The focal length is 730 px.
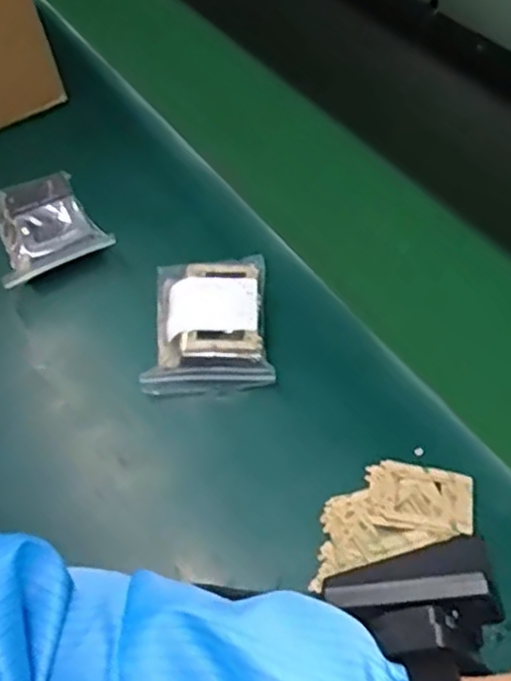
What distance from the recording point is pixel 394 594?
0.990ft

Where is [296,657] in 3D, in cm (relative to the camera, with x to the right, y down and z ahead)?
(1.5, 11.4, 27.4)

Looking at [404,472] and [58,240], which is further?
[58,240]

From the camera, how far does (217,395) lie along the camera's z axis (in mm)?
491

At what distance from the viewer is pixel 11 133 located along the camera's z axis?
0.693 m

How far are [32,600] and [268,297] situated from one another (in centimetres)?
26.5

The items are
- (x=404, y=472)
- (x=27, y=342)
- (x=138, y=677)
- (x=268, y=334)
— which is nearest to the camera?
(x=138, y=677)

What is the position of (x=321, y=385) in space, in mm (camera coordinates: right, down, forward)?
(43, 29, 484)

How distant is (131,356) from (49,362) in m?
0.070

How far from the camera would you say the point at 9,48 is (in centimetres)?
111.2

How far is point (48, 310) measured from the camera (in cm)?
56.7

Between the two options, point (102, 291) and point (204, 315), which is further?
point (102, 291)

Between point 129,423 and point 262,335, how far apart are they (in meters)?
0.107

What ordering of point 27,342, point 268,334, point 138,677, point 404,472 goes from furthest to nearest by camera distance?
point 27,342, point 268,334, point 404,472, point 138,677

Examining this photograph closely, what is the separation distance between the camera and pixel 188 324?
19.91 inches

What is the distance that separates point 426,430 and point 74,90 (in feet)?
1.474

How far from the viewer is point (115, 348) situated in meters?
0.524

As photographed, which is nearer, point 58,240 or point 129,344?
point 129,344

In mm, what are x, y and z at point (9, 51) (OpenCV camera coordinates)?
(-384, -451, 1118)

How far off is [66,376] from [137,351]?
0.056 metres

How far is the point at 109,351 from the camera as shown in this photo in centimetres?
52.4

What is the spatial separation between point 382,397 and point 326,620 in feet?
0.674

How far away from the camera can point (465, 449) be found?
1.504 feet
